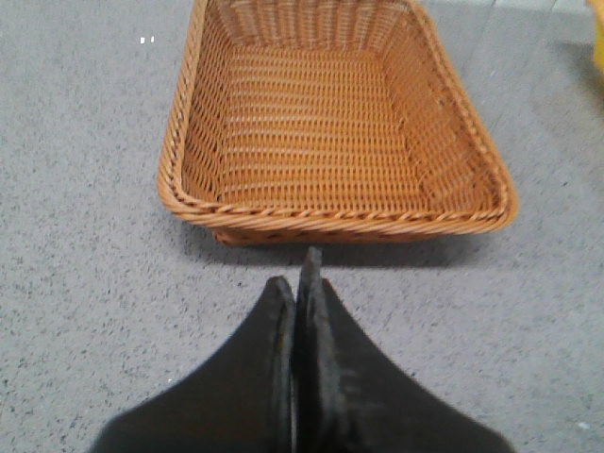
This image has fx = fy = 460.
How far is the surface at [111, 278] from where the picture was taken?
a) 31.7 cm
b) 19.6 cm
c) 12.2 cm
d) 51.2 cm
a
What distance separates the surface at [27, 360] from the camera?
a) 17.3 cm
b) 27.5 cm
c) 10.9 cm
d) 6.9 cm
b
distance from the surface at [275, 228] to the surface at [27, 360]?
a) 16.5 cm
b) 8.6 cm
a
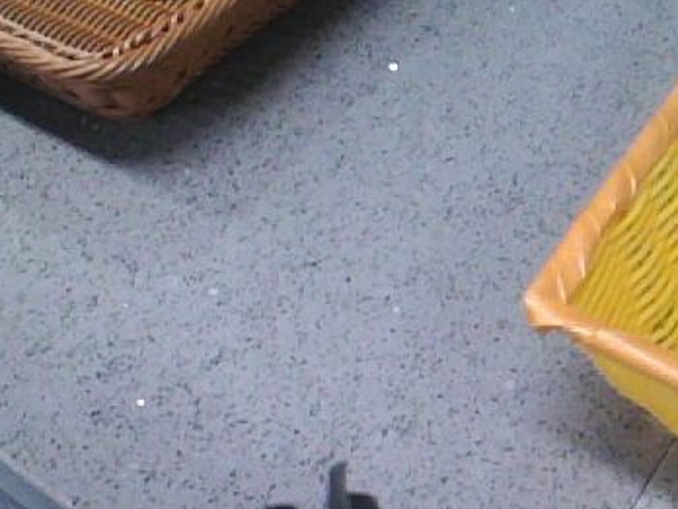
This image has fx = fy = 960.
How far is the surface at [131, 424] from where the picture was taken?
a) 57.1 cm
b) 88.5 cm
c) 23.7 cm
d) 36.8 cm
d
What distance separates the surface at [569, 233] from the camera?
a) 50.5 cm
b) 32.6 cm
b
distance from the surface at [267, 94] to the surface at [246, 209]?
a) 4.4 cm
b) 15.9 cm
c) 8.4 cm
c
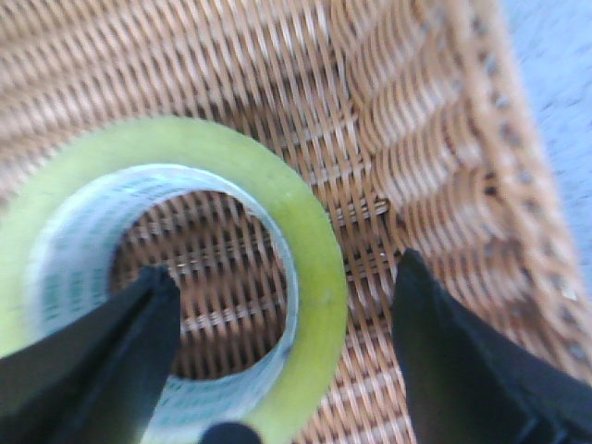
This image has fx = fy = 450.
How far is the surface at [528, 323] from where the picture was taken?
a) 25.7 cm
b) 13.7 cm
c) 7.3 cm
b
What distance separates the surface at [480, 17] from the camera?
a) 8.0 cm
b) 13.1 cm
b
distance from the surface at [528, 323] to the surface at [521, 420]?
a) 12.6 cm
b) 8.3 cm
b
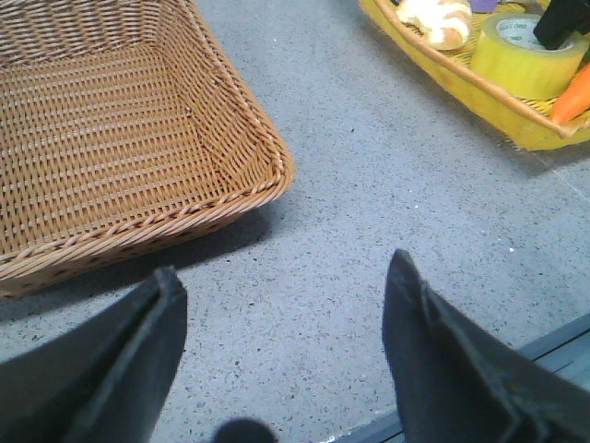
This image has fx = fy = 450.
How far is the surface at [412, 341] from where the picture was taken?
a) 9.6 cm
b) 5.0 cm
a
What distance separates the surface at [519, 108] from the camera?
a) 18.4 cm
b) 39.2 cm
b
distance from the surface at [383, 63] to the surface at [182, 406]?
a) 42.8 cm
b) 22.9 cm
a
